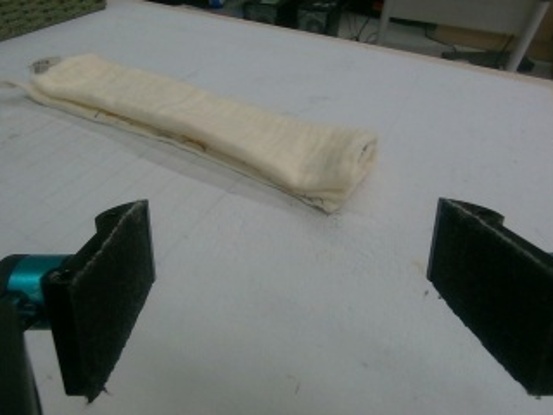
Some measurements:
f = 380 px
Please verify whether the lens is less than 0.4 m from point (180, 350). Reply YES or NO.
YES
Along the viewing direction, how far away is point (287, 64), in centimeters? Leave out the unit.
41.5
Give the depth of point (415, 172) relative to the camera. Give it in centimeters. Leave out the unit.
28.0
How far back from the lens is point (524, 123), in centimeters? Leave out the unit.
34.1
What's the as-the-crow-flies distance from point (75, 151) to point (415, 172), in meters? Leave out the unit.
0.255
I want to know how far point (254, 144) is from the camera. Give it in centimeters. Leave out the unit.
25.6
